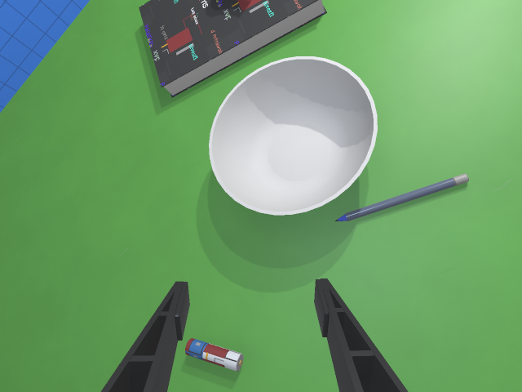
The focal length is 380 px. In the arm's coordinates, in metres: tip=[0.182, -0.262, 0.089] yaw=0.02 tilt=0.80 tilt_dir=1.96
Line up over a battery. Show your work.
Battery: pixel (215, 355)
Going straight down, the gripper lands at: (331, 306)
Offset right in the image: about -0.098 m
Offset up in the image: about -0.035 m
Image right, in the arm's axes = (cos(yaw), sin(yaw)) = (cos(0.02), sin(0.02)) = (1.000, 0.020)
Image up, in the arm's axes = (-sin(yaw), cos(yaw)) = (-0.020, 1.000)
Move = offset right * image right + offset up * image up = -0.098 * (1.000, 0.020) + (-0.035) * (-0.020, 1.000) = (-0.097, -0.037) m
Goal = tip + move = (0.182, -0.262) + (-0.097, -0.037) = (0.085, -0.299) m
Distance to move = sqrt((-0.097)^2 + (-0.037)^2) = 0.104 m
Lined up before moving (within 0.02 m)? 0.104 >= 0.02, so no
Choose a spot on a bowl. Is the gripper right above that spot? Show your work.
Bowl: pixel (293, 136)
Going straight down, the gripper lands at: (331, 306)
Offset right in the image: about -0.024 m
Offset up in the image: about 0.160 m
Image right, in the arm's axes = (cos(yaw), sin(yaw)) = (cos(0.02), sin(0.02)) = (1.000, 0.020)
Image up, in the arm's axes = (-sin(yaw), cos(yaw)) = (-0.020, 1.000)
Move = offset right * image right + offset up * image up = -0.024 * (1.000, 0.020) + 0.160 * (-0.020, 1.000) = (-0.027, 0.160) m
Goal = tip + move = (0.182, -0.262) + (-0.027, 0.160) = (0.155, -0.102) m
Distance to move = sqrt((-0.027)^2 + 0.160^2) = 0.162 m
Lined up (within 0.02 m)? 0.162 >= 0.02, so no
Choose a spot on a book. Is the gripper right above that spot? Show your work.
Book: pixel (216, 34)
Going straight down, the gripper lands at: (331, 306)
Offset right in the image: about -0.099 m
Offset up in the image: about 0.289 m
Image right, in the arm's axes = (cos(yaw), sin(yaw)) = (cos(0.02), sin(0.02)) = (1.000, 0.020)
Image up, in the arm's axes = (-sin(yaw), cos(yaw)) = (-0.020, 1.000)
Move = offset right * image right + offset up * image up = -0.099 * (1.000, 0.020) + 0.289 * (-0.020, 1.000) = (-0.105, 0.287) m
Goal = tip + move = (0.182, -0.262) + (-0.105, 0.287) = (0.077, 0.025) m
Distance to move = sqrt((-0.105)^2 + 0.287^2) = 0.306 m
Lined up (within 0.02 m)? 0.306 >= 0.02, so no
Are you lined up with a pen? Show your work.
Pen: pixel (405, 198)
Going straight down, the gripper lands at: (331, 306)
Offset right in the image: about 0.069 m
Offset up in the image: about 0.085 m
Image right, in the arm's axes = (cos(yaw), sin(yaw)) = (cos(0.02), sin(0.02)) = (1.000, 0.020)
Image up, in the arm's axes = (-sin(yaw), cos(yaw)) = (-0.020, 1.000)
Move = offset right * image right + offset up * image up = 0.069 * (1.000, 0.020) + 0.085 * (-0.020, 1.000) = (0.067, 0.086) m
Goal = tip + move = (0.182, -0.262) + (0.067, 0.086) = (0.249, -0.176) m
Distance to move = sqrt(0.067^2 + 0.086^2) = 0.109 m
Lined up (within 0.02 m)? 0.109 >= 0.02, so no
